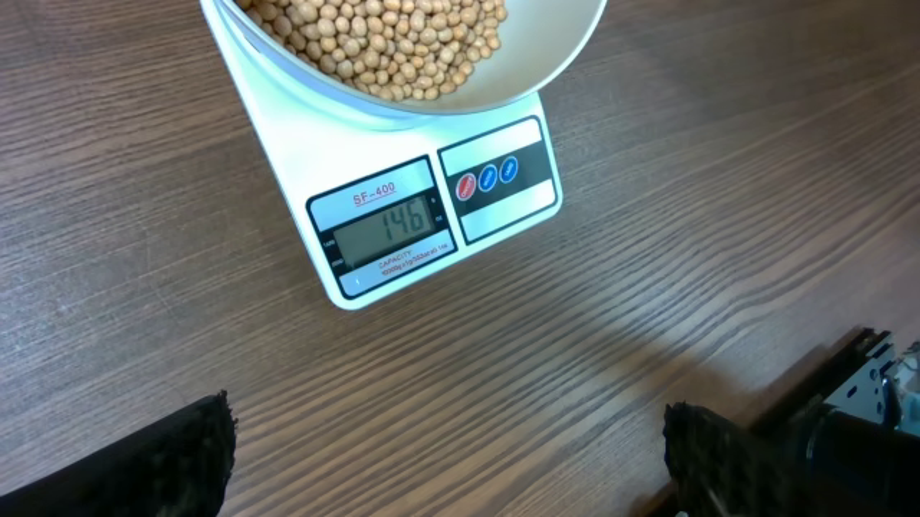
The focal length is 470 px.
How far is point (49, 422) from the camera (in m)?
0.20
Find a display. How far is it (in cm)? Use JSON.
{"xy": [375, 236], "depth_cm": 23.9}
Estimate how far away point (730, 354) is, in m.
0.39
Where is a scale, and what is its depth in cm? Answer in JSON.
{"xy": [413, 188], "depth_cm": 24.3}
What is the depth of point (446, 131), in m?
0.25
